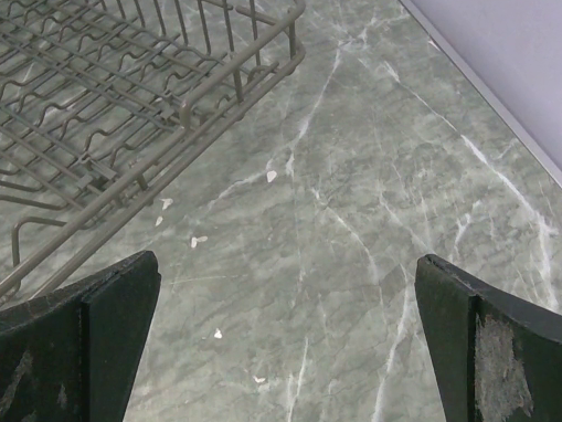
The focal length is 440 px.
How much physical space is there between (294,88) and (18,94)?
0.243m

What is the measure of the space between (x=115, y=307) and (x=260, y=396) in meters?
0.144

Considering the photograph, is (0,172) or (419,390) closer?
(419,390)

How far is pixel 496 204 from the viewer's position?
0.977ft

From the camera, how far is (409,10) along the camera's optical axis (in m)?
0.451

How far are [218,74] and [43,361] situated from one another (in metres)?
0.193

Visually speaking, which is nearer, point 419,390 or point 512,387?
point 512,387

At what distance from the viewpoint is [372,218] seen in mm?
297

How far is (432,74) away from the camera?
0.385 metres

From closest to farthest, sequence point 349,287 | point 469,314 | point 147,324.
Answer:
1. point 469,314
2. point 147,324
3. point 349,287

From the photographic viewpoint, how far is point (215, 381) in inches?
9.42

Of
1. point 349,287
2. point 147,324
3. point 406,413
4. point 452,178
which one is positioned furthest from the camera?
point 452,178

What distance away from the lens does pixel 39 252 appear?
0.642ft

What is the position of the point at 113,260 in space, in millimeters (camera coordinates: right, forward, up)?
(-109, 288, -32)

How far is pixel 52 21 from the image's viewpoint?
459 mm

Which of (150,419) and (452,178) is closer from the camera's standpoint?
(150,419)

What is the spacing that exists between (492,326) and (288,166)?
24.7cm

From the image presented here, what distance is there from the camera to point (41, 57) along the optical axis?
0.420 m

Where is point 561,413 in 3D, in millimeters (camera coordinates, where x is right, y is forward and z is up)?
(46, 67, -33)

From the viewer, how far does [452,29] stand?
0.454 meters

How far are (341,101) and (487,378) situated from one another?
30.5 centimetres

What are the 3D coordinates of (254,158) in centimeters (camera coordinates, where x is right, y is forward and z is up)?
(-2.0, 33.5, 4.0)

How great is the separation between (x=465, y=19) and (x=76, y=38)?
1.282ft
